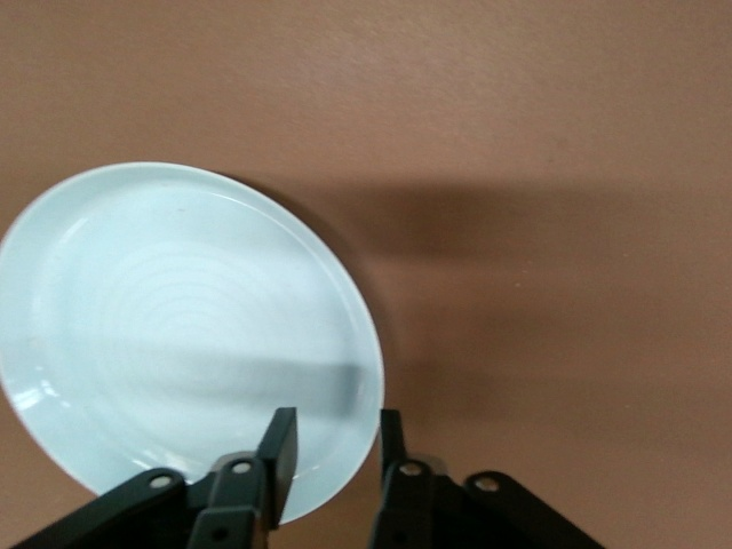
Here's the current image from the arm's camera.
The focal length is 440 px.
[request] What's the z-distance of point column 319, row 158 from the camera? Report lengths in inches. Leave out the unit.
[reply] 7.2
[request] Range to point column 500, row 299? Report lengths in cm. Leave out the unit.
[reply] 19.0
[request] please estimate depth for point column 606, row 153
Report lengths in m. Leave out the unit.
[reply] 0.168
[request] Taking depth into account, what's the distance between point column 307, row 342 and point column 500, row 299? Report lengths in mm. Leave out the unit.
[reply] 89
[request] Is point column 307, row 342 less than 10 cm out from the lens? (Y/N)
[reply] N
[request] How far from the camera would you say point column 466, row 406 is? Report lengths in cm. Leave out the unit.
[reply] 20.7
